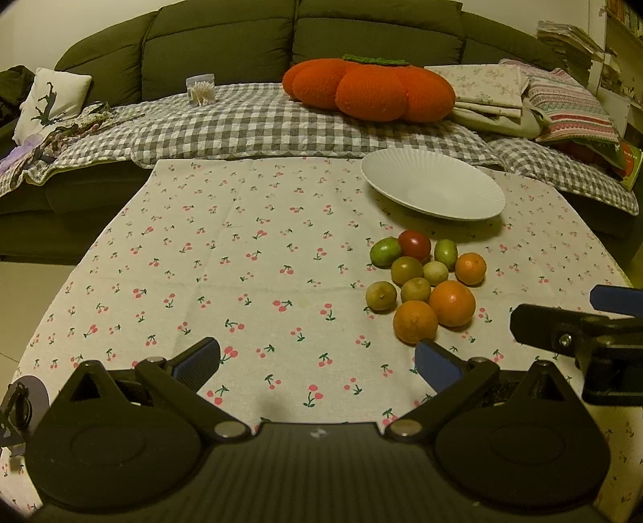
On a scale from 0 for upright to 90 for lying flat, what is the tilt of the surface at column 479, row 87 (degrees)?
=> About 59°
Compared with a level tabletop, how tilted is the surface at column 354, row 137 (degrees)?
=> About 31°
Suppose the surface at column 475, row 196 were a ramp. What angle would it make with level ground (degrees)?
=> About 28°
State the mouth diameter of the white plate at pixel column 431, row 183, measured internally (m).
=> About 0.195 m
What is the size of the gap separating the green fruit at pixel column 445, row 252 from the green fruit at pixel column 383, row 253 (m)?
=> About 0.041 m
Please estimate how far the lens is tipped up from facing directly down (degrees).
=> About 48°
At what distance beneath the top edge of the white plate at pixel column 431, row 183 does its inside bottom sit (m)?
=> About 0.036 m
